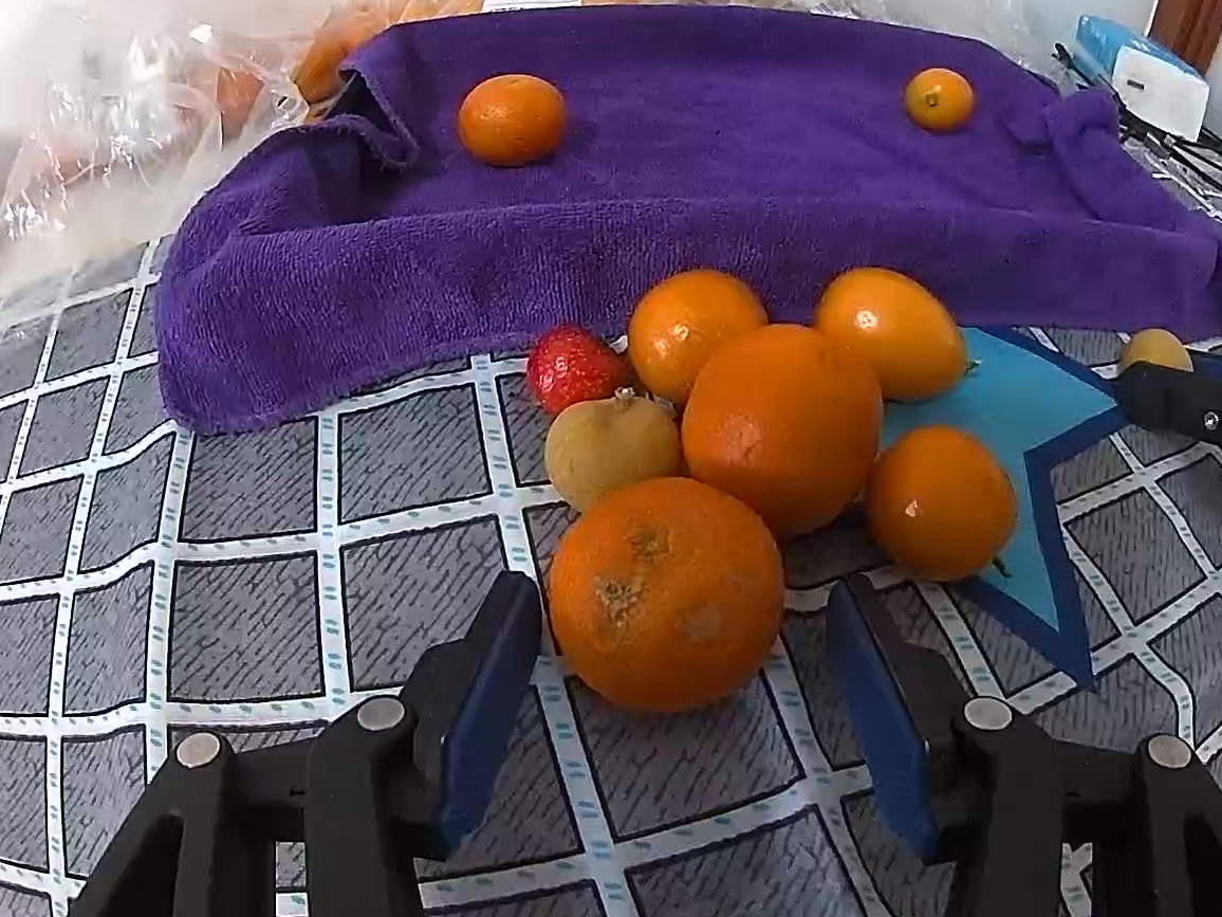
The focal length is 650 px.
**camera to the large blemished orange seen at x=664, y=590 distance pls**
The depth is 96 millimeters.

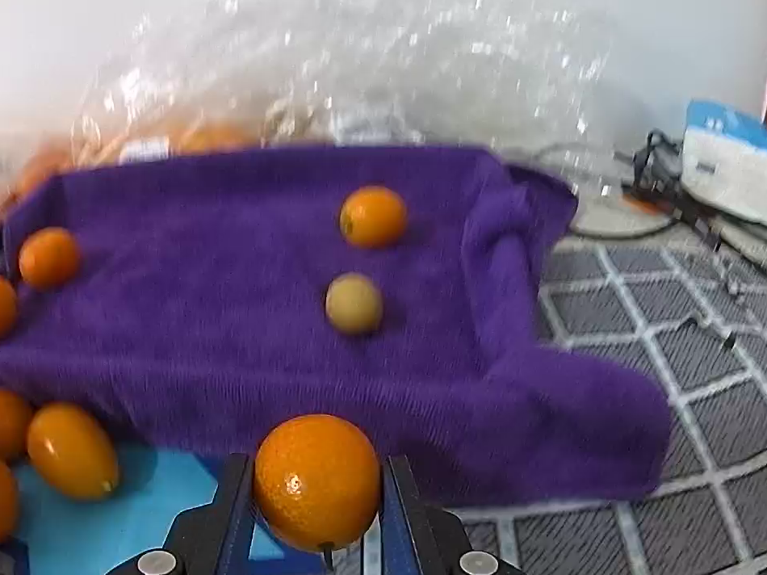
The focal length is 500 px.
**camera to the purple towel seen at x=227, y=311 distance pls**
The depth is 235 millimeters.

